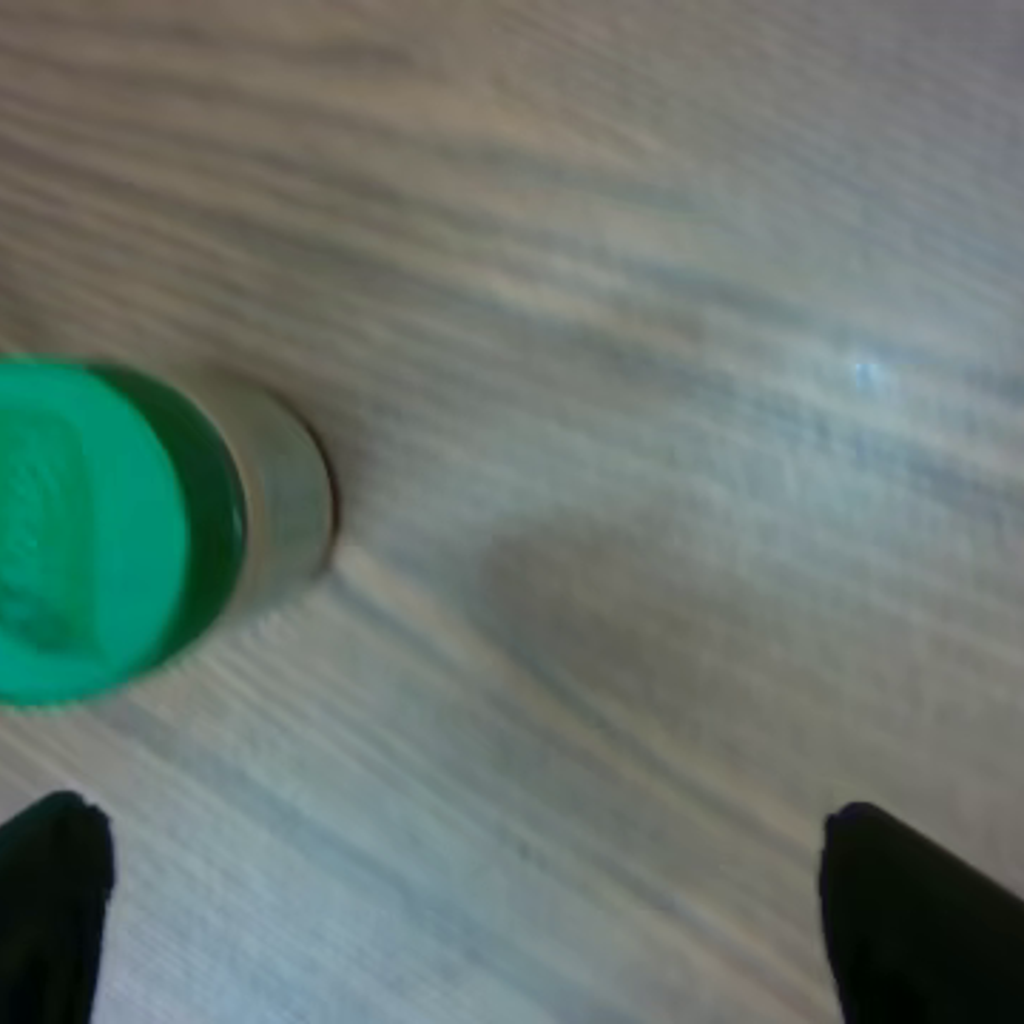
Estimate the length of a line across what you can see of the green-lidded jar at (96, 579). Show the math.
Physical size: about 5.9 cm
Opposite edges: (87, 695), (113, 368)
Size in pixels = sqrt((113 - 87)^2 + (695 - 368)^2) = 328 px
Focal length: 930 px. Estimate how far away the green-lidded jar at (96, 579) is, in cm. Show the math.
Depth = focal length * physical size / size in pixels = 930 * 5.9 / 328 = 16.7 cm
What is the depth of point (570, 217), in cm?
23.1
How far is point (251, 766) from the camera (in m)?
0.253
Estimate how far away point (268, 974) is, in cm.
25.6
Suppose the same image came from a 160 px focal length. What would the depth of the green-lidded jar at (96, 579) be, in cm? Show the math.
Depth = focal length * physical size / size in pixels = 160 * 5.9 / 328 = 2.9 cm
